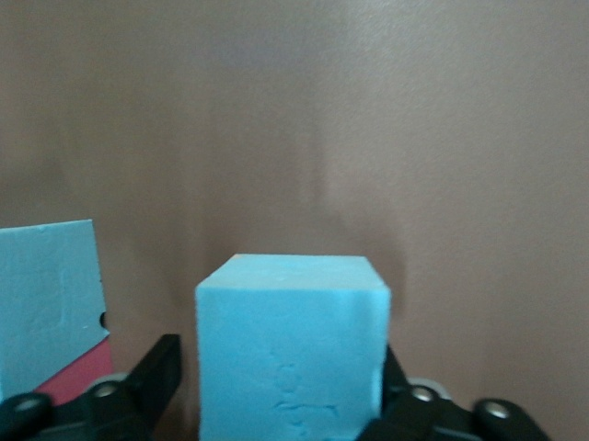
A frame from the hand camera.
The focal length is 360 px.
<question>Which way, right or left, should a helper shove the pink block at (72, 380), as seen by the camera, so the gap between it and the gripper shrinks?</question>
<answer>right</answer>
<question>To make more packing room between the gripper and the pink block at (72, 380), which direction should the pink block at (72, 380) be pushed, as seen from the camera, right or left?</question>
<answer>left</answer>
